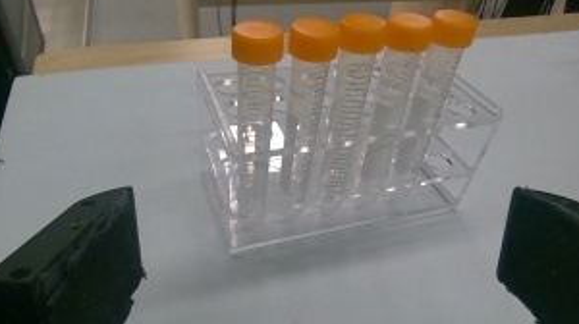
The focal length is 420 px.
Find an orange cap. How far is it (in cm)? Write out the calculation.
Position in the image: (257, 37)
Edge pixels: (232, 43), (282, 43)
Span in pixels = 282 − 232 = 50 px
Real span ≈ 2.0 cm
Distance = focal length × real span / span in pixels = 420 × 2.0 / 50 = 16.8 cm
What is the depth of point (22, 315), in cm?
6.1
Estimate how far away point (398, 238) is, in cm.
25.4
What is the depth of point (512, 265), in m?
0.09
